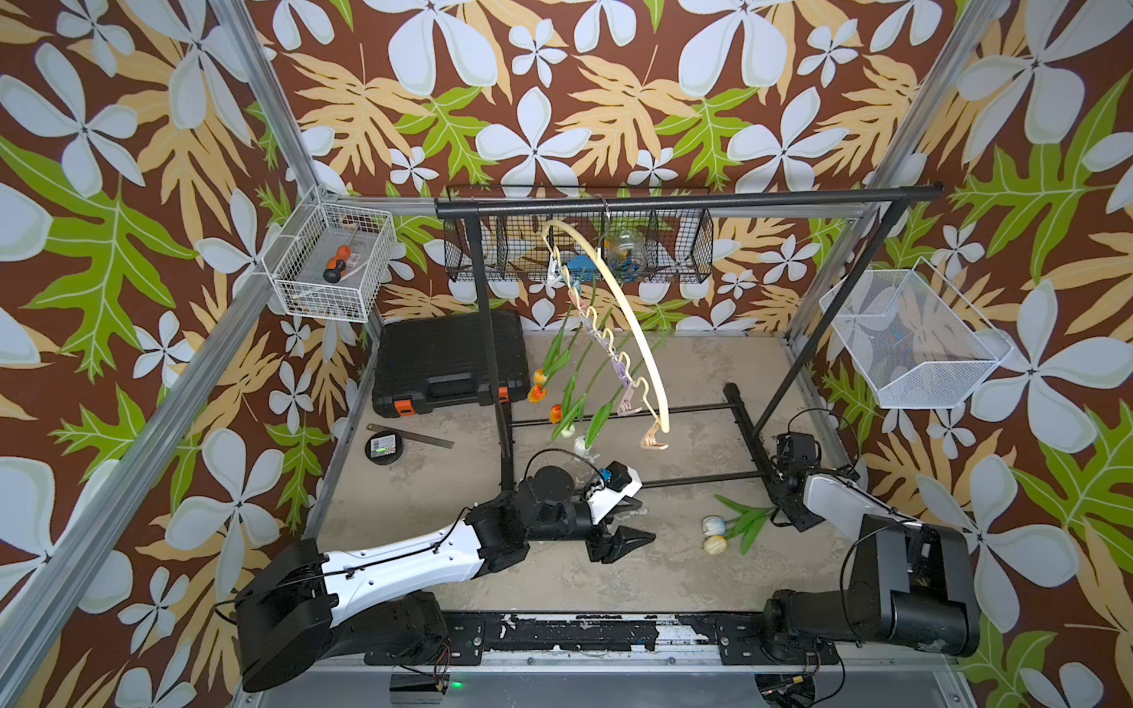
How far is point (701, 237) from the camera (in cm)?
98.0
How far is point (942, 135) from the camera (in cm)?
78.3
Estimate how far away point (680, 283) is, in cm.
114.0
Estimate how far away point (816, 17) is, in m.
0.712
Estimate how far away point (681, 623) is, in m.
0.784
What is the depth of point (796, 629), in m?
0.628
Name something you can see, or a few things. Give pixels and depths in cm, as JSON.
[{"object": "black metal clothes rack", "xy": [473, 210], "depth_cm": 50.2}, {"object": "metal ruler", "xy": [420, 438], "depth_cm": 101.8}, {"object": "black base rail", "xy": [524, 638], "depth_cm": 76.8}, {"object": "white mesh basket", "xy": [918, 343], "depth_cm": 82.1}, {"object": "round black digital scale", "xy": [383, 448], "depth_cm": 97.9}, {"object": "red black screwdriver", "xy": [334, 271], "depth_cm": 81.0}]
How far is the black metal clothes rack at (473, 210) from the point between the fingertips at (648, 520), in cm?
51.7
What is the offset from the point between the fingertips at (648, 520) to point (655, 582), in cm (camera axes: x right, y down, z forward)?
4.2, 16.6, 14.4
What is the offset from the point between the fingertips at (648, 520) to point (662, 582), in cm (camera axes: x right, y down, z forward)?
5.6, 16.5, 14.3
